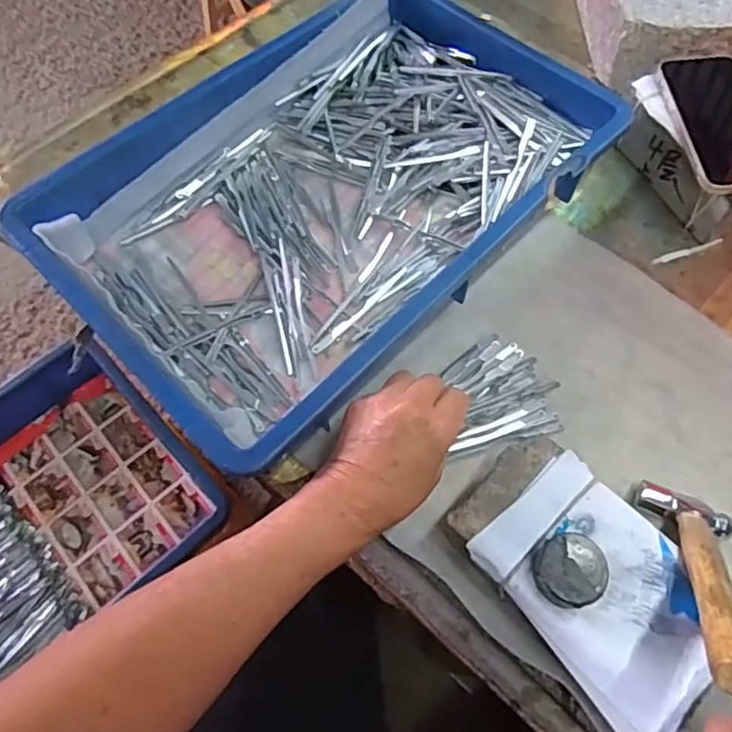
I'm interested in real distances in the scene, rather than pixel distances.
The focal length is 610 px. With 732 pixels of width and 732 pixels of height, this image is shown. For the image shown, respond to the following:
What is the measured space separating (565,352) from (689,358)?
0.314 ft

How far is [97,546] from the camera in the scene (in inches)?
26.51

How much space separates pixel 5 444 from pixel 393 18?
623 mm

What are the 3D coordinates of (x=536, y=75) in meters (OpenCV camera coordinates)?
(0.153, -0.260, 0.516)

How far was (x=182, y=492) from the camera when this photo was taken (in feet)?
2.31

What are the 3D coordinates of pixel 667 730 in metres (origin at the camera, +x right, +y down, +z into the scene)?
(0.160, 0.191, 0.327)

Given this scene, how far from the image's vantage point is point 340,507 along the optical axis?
35.2 cm

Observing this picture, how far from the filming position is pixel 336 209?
1.718 feet

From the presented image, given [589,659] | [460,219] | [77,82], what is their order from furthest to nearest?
[77,82], [460,219], [589,659]

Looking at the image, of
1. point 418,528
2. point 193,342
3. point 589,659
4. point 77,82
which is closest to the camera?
point 589,659

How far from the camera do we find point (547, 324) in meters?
0.48

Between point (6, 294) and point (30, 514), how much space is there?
57.9cm

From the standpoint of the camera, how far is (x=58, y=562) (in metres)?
0.66

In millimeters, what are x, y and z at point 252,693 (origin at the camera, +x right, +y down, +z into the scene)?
(-73, 212, 418)

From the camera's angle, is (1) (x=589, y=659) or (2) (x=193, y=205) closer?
(1) (x=589, y=659)

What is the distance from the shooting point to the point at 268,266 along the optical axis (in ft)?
1.60

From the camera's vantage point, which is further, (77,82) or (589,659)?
(77,82)

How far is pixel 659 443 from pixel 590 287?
0.446 ft

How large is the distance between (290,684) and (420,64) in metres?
0.51

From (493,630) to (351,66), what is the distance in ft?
1.58

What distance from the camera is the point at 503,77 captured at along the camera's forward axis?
20.83 inches

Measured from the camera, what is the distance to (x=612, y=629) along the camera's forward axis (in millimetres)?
349

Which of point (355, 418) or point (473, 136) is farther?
point (473, 136)
